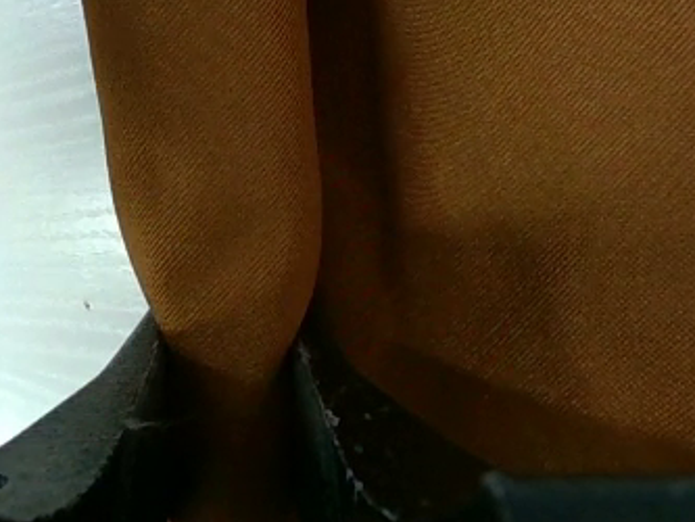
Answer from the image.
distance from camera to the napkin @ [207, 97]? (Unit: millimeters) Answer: The depth is 114 millimeters.
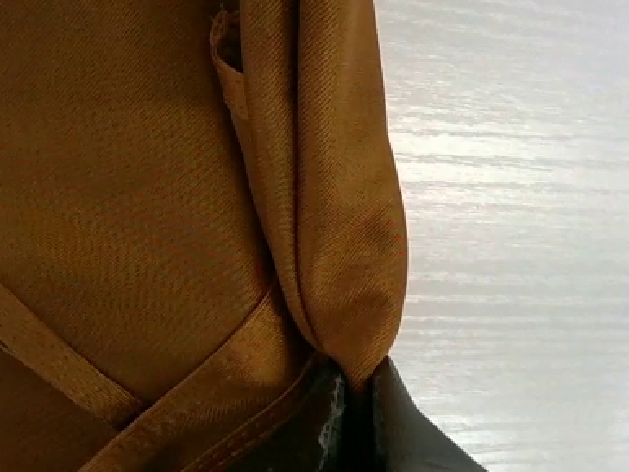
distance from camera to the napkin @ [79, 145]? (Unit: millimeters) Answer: The depth is 142 millimeters.
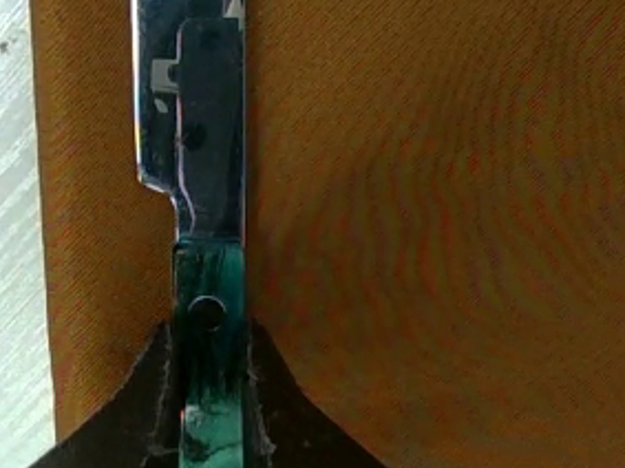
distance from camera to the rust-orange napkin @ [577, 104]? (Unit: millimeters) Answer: The depth is 147 millimeters.
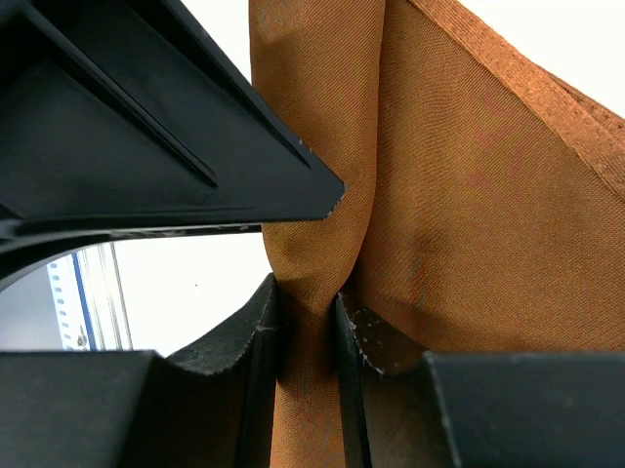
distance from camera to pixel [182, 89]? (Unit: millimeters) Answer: The depth is 88 millimeters.
